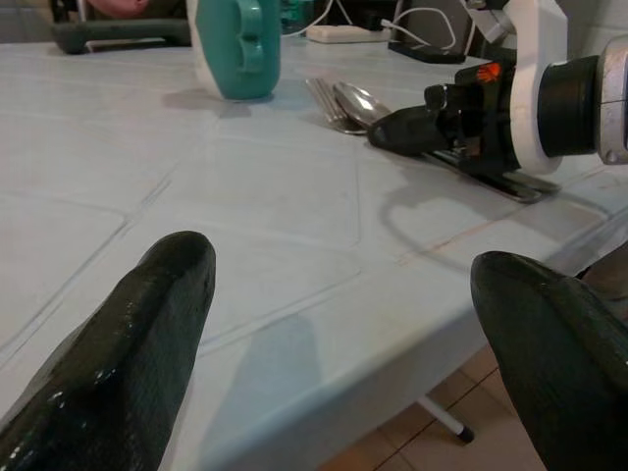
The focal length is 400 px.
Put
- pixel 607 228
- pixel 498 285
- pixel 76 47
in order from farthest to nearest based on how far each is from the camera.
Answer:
pixel 76 47 > pixel 607 228 > pixel 498 285

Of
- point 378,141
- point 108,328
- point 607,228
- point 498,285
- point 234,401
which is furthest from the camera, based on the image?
point 378,141

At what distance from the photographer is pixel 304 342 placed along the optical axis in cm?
13.4

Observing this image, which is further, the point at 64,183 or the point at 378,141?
the point at 378,141

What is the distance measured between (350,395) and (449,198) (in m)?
0.14

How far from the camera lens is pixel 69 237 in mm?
176

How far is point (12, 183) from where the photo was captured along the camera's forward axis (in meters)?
0.22

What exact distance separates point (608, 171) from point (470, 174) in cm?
11.5

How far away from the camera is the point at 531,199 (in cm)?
22.8

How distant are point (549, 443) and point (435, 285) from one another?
0.09 m

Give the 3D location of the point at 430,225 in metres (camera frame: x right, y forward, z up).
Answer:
(0.055, 0.201, 0.005)

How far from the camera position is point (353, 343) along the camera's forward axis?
0.14m

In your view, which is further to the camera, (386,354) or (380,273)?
(380,273)

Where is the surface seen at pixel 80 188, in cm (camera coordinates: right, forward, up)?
(-13.0, 21.5, 2.5)

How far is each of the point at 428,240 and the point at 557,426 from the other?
125mm

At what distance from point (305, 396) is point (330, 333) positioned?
26 mm

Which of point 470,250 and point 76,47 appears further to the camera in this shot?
point 76,47

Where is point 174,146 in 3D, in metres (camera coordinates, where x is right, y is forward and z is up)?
(-0.099, 0.270, 0.060)

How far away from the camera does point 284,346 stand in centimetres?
13.2

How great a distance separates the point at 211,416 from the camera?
109 millimetres

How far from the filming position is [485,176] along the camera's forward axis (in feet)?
0.79

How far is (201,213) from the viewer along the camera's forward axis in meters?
0.20

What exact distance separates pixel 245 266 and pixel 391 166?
0.436 feet
